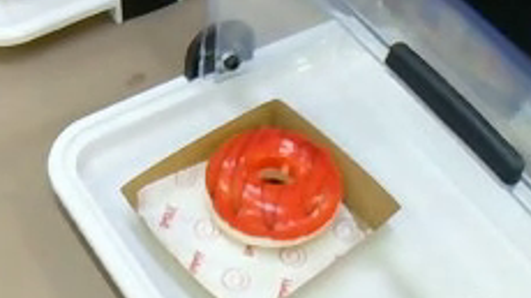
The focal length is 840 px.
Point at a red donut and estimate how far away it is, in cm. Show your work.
Position in the image: (273, 183)
Edges: (206, 187), (340, 187)
Size in pixels = 340 − 206 = 134 px
Real size ≈ 9.0 cm
Distance = focal length × real size ÷ size in pixels = 840 × 9.0 ÷ 134 = 56.4 cm
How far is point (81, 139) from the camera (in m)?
0.559
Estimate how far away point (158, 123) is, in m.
0.587
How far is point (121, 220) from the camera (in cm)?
54.7
